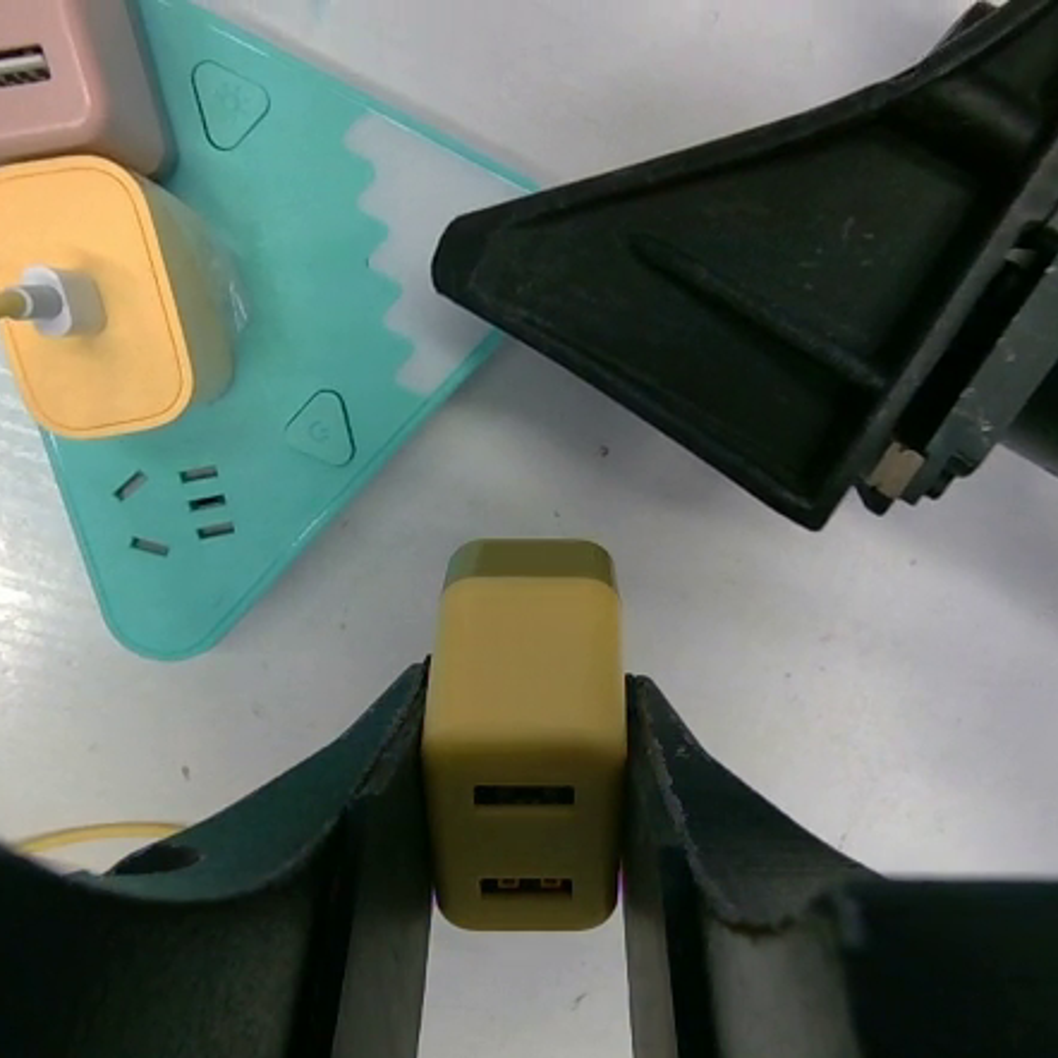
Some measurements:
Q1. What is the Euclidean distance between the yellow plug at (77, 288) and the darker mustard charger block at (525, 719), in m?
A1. 0.101

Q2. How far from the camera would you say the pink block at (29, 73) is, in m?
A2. 0.141

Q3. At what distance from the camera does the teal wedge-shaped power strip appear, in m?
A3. 0.197

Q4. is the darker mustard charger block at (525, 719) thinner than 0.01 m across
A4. No

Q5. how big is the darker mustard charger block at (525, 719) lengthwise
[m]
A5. 0.056

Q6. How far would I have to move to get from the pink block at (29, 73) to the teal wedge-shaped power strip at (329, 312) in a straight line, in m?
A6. 0.067

